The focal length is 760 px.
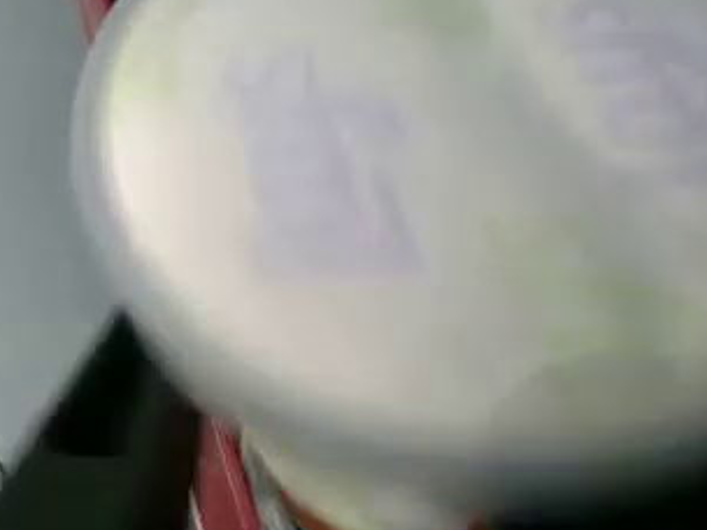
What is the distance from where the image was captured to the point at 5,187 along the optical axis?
1.621 metres

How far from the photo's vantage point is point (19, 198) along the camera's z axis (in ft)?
5.253

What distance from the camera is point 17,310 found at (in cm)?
145.2

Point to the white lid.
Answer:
[496, 189]

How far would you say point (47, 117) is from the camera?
172.0 cm

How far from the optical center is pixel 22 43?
1.866 meters
